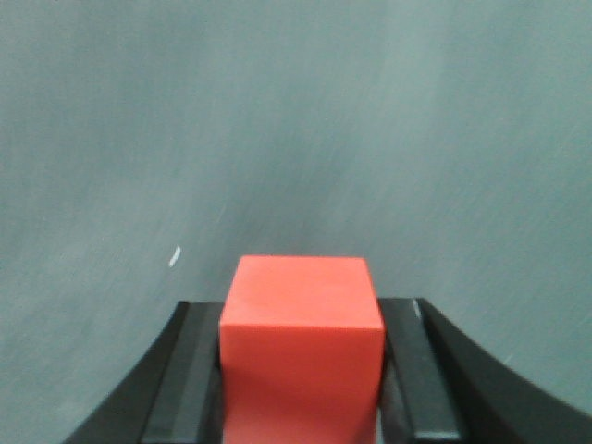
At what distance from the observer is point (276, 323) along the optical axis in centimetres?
9.2

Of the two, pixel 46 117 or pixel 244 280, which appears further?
pixel 46 117

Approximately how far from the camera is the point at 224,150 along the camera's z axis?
323mm

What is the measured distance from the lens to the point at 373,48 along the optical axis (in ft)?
1.11

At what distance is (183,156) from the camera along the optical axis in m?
0.33

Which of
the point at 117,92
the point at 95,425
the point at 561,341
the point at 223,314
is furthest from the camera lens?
the point at 117,92

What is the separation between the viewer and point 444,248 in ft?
0.89

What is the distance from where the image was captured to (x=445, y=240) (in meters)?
0.27

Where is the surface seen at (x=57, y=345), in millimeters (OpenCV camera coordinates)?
(-148, 87, 288)

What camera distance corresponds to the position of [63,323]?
0.961 feet

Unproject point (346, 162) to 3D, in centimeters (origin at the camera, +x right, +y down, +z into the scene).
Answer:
(3.4, -3.0, 30.4)

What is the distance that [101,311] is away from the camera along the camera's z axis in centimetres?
29.2

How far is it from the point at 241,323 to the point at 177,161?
0.827ft

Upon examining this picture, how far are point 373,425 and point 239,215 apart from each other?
8.29 inches

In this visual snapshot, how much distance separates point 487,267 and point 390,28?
19.0 cm

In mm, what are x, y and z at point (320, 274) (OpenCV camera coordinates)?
(6, 17, 113)

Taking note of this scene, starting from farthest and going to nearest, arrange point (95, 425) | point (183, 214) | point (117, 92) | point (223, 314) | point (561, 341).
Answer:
point (117, 92)
point (183, 214)
point (561, 341)
point (223, 314)
point (95, 425)

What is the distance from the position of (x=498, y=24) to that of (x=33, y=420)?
39.9 centimetres

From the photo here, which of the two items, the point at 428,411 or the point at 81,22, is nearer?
the point at 428,411

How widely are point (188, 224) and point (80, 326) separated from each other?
0.09m

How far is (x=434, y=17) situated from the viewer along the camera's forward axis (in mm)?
341

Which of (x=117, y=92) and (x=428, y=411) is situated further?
(x=117, y=92)

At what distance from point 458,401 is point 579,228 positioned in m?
0.23
